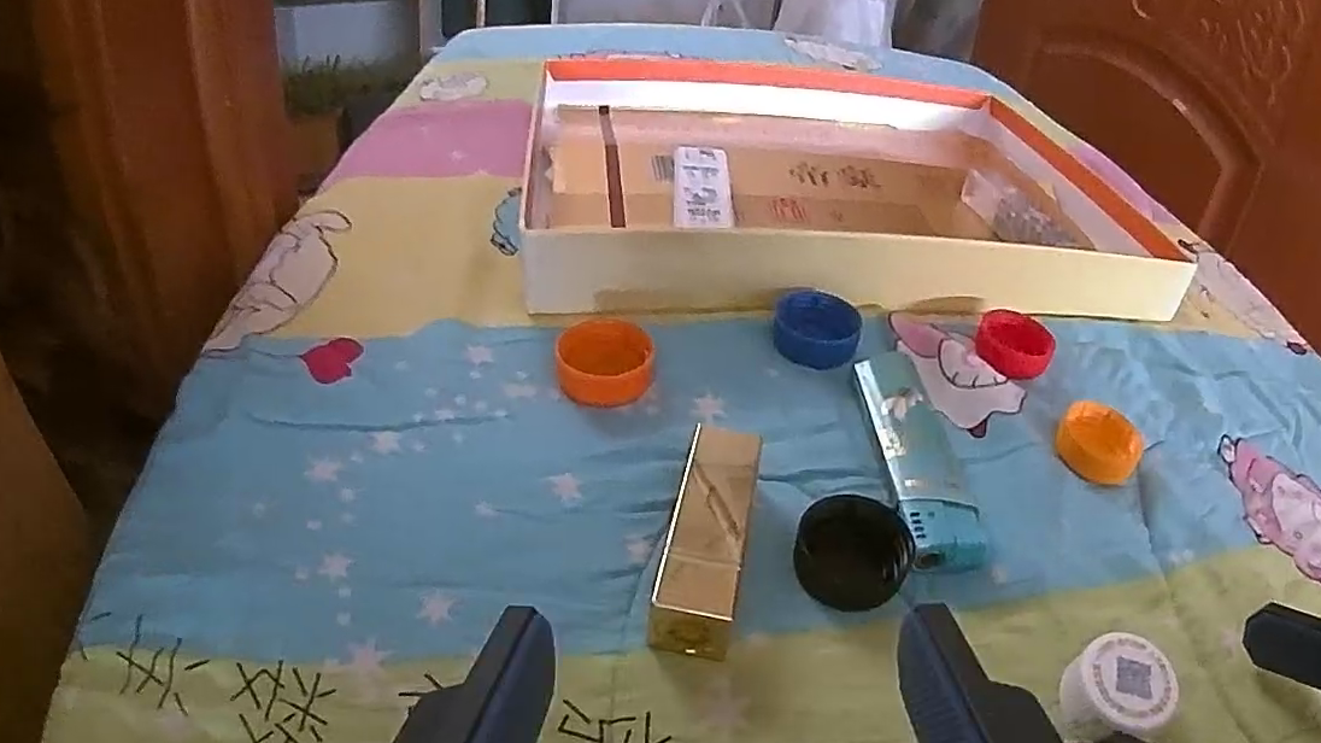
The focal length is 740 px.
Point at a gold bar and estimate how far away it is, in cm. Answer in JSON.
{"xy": [704, 545], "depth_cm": 16.9}
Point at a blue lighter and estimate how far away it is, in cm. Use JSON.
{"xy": [919, 473], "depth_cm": 20.3}
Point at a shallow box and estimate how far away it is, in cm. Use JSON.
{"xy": [834, 286], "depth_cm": 26.9}
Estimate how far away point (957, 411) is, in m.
0.239
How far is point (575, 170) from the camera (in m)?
0.334
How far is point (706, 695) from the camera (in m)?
0.157
